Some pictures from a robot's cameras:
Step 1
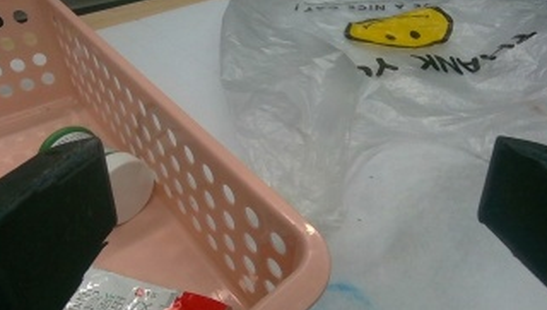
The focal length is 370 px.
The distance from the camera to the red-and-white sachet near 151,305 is 16.6 centimeters.
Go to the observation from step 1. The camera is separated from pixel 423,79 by 35.0 centimeters.
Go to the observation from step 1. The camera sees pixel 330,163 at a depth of 26.5 centimeters.
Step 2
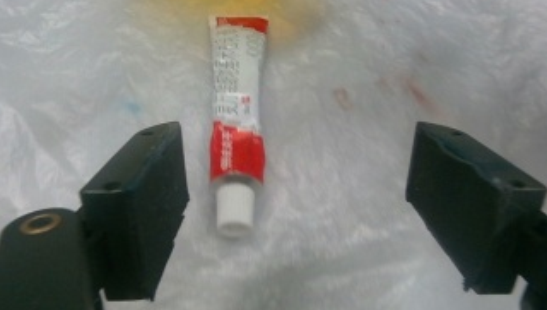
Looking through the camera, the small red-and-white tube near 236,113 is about 16.3 centimeters away.
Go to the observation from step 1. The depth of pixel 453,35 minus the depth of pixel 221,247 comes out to 23.6 centimeters.
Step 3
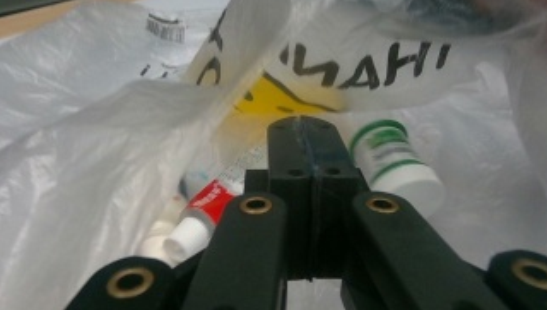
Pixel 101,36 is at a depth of 34.2 centimeters.
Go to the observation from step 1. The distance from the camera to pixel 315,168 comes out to 26.0 centimeters.
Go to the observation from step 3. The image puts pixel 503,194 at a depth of 24.3 centimeters.
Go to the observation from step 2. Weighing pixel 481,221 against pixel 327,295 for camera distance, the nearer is pixel 481,221.
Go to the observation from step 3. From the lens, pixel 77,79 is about 29.8 centimeters away.
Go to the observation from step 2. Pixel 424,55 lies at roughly 22.4 centimeters from the camera.
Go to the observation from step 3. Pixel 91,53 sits 32.4 centimeters from the camera.
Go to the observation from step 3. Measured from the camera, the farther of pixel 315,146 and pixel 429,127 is pixel 429,127.
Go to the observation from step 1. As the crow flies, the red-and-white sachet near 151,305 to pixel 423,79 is 30.3 centimeters.
